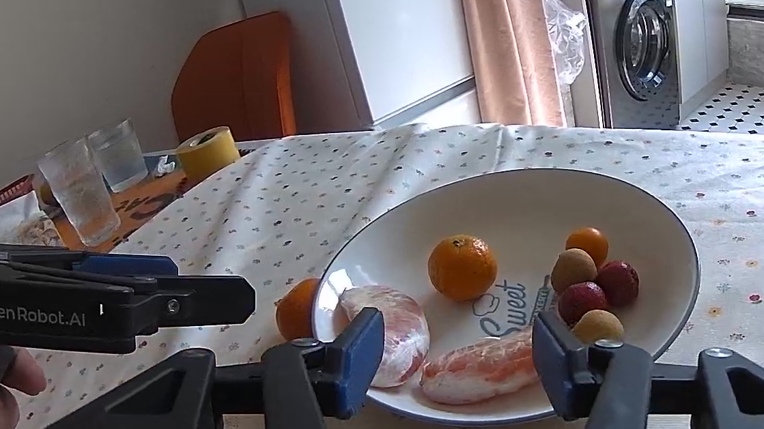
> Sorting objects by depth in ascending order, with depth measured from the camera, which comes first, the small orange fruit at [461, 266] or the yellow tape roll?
The small orange fruit.
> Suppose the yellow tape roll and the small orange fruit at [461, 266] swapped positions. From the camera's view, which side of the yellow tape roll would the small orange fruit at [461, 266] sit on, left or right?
Left.
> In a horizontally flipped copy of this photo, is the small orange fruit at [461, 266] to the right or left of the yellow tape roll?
Left.
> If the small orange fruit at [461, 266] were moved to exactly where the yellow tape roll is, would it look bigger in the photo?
No.
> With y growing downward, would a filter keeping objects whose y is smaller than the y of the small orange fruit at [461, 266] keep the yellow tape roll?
Yes.
